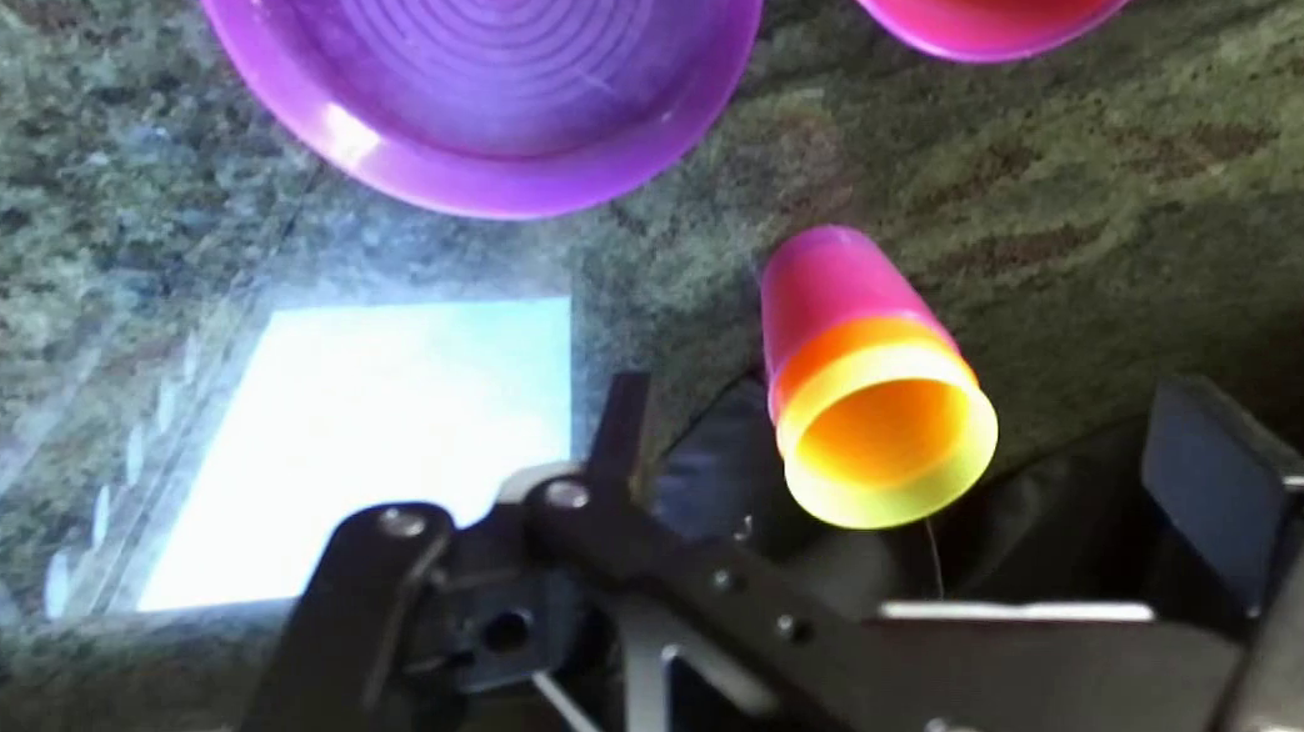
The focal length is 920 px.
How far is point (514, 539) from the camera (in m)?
0.11
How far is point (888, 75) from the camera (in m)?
0.37
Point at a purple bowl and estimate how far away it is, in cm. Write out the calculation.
Position in the image: (485, 10)
Edges: (219, 37), (754, 37)
Size in pixels = 754 - 219 = 535 px
True size ≈ 18.1 cm
Depth = focal length · true size / size in pixels = 920 · 18.1 / 535 = 31.1 cm
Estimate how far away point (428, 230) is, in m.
0.38
